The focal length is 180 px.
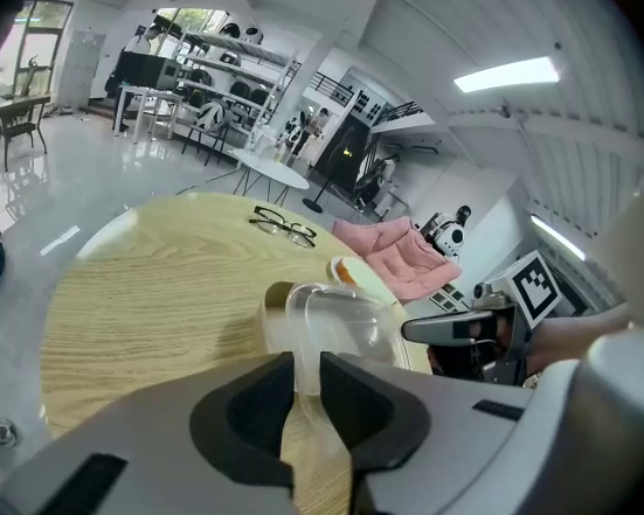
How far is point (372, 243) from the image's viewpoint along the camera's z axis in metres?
1.36

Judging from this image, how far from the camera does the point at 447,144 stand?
3.44 m

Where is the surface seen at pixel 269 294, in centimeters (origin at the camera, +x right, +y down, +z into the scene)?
(-5.6, 4.0, 18.0)

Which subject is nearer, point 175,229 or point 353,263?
point 175,229

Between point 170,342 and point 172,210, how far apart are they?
0.21m

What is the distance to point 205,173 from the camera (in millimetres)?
1857

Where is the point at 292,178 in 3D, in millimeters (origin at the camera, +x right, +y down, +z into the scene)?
(-172, -490, 1025)

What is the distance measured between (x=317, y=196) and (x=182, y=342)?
128.95 inches

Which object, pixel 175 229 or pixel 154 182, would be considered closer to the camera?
pixel 175 229

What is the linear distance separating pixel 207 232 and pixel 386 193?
5.39 metres

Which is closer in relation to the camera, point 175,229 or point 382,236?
point 175,229

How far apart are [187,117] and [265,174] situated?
3397 millimetres

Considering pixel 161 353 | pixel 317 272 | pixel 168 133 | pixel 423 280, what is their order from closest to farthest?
pixel 161 353
pixel 317 272
pixel 423 280
pixel 168 133

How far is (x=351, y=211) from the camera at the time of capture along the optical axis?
373.0cm

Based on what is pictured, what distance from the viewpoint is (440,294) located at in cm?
323.9

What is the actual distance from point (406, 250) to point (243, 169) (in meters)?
2.71

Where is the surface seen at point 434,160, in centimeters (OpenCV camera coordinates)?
(294.8, -252.5, 395.7)

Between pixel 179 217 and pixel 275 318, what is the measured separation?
0.699ft

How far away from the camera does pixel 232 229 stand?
276 millimetres

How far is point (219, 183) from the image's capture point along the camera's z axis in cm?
185.6

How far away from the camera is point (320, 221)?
2.88 m

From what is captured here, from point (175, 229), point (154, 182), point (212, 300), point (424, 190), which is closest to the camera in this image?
point (212, 300)

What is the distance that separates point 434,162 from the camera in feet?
12.96
